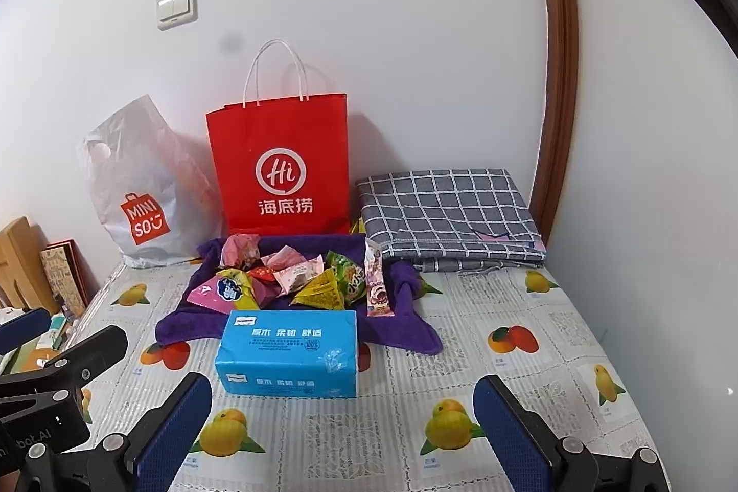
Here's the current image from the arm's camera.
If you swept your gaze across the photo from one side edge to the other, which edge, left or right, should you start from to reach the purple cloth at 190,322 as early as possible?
left

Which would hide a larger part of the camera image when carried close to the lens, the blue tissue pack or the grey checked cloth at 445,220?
the grey checked cloth

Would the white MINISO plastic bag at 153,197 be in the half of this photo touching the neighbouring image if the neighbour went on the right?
no

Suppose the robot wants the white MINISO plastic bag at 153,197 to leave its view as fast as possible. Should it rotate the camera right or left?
right

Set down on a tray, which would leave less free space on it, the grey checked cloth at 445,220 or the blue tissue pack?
the grey checked cloth

